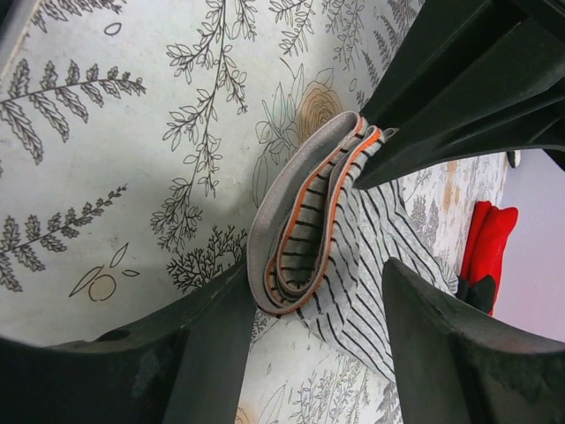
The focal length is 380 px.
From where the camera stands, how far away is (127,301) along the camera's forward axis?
0.11m

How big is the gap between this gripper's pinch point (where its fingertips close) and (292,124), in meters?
0.06

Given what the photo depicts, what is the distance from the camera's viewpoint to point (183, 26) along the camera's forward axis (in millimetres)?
116

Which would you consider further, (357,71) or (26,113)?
(357,71)

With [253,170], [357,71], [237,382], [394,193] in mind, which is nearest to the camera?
[237,382]

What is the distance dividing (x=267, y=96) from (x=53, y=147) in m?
0.08

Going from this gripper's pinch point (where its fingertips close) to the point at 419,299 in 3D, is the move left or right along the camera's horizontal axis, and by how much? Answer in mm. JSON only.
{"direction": "right", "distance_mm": 21}

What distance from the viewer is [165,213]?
0.12 metres

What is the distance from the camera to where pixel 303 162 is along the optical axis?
0.458ft

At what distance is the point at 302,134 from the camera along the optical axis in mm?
169

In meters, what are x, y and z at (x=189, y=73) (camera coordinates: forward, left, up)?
(0.120, 0.028, 0.042)

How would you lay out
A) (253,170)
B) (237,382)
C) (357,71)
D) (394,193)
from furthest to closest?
(357,71) → (394,193) → (253,170) → (237,382)

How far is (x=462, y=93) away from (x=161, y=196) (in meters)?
0.10

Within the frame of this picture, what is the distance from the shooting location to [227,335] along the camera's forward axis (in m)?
0.10

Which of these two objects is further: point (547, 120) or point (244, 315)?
point (547, 120)

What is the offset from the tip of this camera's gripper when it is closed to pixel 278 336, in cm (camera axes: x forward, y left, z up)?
(2.6, 1.5, -3.7)

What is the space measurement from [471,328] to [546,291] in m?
0.65

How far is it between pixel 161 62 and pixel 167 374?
0.09 metres

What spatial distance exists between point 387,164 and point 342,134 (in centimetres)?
2.1

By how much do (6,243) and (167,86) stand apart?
58 millimetres

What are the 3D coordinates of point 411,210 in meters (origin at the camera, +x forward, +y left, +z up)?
(0.292, -0.102, 0.001)

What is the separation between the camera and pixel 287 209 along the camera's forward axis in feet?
0.45

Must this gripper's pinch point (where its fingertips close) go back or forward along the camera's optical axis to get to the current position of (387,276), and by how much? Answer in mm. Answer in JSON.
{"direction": "back", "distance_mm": 21}

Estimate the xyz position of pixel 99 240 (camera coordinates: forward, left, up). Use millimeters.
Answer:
(106, 48, -8)

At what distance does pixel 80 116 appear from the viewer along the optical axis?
98mm

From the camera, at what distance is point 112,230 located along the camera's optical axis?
0.11 m

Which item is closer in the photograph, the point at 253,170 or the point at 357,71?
the point at 253,170
